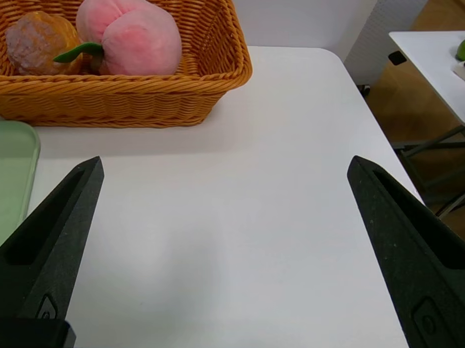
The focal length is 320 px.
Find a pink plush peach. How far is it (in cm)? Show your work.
Location: (128, 25)
Edges: (80, 37), (180, 37)
Size in the image = 180 - 80 = 100 px
True size ≈ 10.6 cm
Distance from the camera = focal length * true size / size in the image = 320 * 10.6 / 100 = 33.9 cm
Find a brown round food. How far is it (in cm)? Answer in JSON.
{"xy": [42, 36], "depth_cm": 32.1}
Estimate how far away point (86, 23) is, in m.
0.328
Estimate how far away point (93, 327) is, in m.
0.244
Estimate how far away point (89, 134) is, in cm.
36.4
